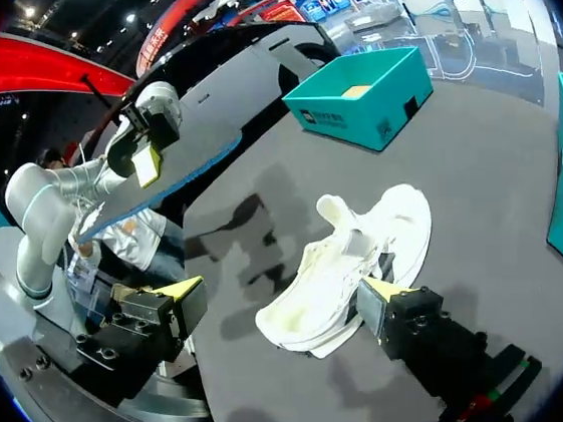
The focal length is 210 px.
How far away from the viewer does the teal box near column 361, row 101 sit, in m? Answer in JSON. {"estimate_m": 0.347}
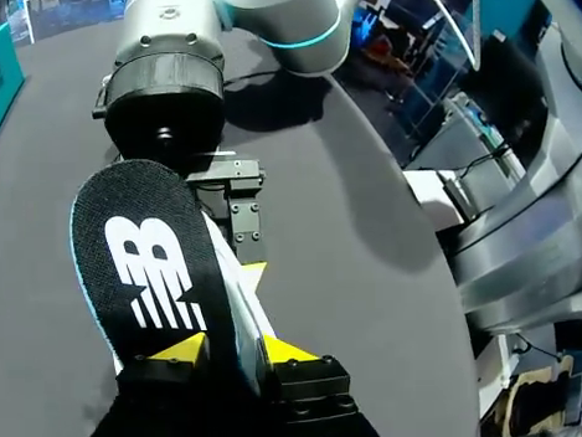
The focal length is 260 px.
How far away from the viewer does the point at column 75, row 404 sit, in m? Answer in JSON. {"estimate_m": 0.115}
